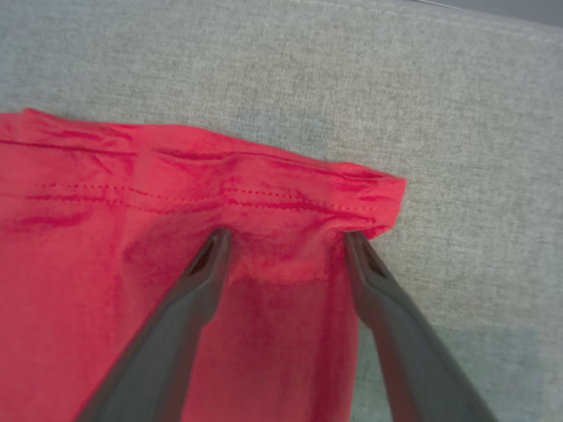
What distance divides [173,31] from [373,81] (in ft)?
0.295

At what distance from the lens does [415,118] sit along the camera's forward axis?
0.120 m

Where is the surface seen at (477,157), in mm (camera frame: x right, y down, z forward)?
(79, -21, 115)

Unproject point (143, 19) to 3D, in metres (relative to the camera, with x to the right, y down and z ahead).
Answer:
(-0.062, -0.085, 0.124)

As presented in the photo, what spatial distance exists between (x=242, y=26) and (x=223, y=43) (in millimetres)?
12

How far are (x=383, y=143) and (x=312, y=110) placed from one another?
1.28 inches

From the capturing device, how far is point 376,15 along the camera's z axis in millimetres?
124

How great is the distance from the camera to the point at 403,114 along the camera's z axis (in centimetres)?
12.1

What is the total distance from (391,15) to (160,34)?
0.332 feet

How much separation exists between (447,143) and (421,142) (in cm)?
1.0

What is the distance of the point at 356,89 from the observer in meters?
0.122

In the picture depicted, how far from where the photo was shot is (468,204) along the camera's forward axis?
11.3 cm

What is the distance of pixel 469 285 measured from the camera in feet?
0.375

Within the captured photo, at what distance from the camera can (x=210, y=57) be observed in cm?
12.4

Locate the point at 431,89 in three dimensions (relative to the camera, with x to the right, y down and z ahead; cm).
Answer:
(6.3, -5.1, 12.1)

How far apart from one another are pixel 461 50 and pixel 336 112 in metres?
0.060

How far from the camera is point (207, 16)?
0.125 meters

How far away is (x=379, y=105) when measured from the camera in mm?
121
